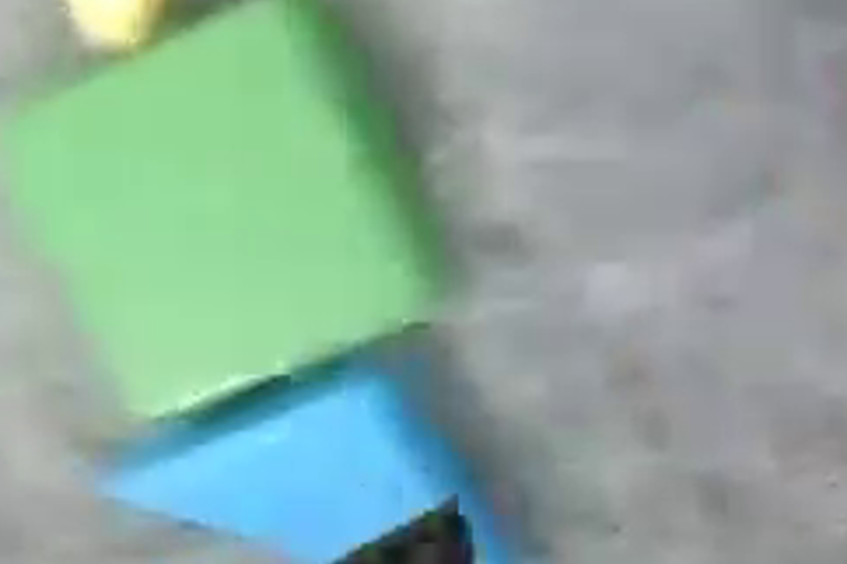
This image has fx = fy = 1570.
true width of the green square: 4 cm.
